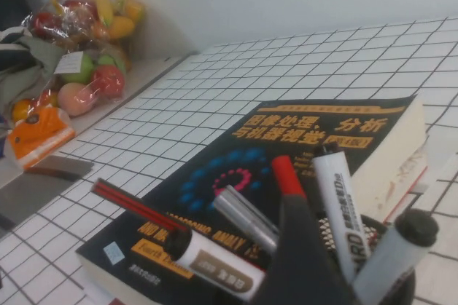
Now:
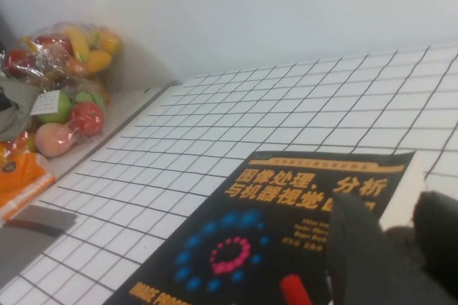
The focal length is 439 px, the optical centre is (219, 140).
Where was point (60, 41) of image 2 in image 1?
[86, 4]
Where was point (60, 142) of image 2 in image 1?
[81, 101]
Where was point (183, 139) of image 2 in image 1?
[198, 99]
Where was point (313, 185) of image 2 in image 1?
[316, 126]
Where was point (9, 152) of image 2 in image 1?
[32, 108]
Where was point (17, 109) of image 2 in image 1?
[42, 68]
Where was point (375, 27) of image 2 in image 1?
out of view
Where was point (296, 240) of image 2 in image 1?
[295, 169]
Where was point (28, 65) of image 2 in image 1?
[54, 27]
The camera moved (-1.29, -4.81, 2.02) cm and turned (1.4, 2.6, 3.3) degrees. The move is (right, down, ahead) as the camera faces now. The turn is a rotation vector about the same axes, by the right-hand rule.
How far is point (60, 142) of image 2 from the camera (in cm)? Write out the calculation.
Same point in image 1: (81, 101)
Lens distortion: small
With the camera's turn undone = (81, 101) rotated by (-1.4, -2.6, -3.3) degrees = (57, 120)
Disparity in y = 120 − 142 = -22 px
Pixels from centre = 120 − 140 = -20 px
Depth = (focal length × move down − pixels from centre × move ahead) / disparity = (439 × (-4.81) − (-20) × 2.02) / (-22) = (-2111.59 − (-40.4)) / (-22) = -2071.19 / (-22) = 94.1 cm
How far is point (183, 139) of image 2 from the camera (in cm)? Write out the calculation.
Same point in image 1: (198, 99)
Lens distortion: small
With the camera's turn undone = (198, 99) rotated by (-1.4, -2.6, -3.3) degrees = (176, 112)
Disparity in y = 112 − 139 = -27 px
Pixels from centre = 112 − 140 = -28 px
Depth = (focal length × move down − pixels from centre × move ahead) / disparity = (439 × (-4.81) − (-28) × 2.02) / (-27) = (-2111.59 − (-56.56)) / (-27) = -2055.03 / (-27) = 76.1 cm
